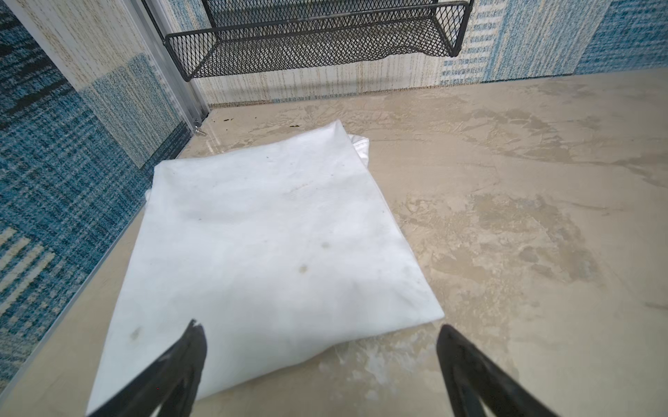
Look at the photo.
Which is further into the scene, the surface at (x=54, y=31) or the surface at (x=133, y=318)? the surface at (x=54, y=31)
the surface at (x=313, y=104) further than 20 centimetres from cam yes
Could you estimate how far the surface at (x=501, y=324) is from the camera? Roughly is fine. 15 centimetres
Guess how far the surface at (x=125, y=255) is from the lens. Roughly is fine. 23 centimetres
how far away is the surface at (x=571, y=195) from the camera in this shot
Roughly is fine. 21 centimetres
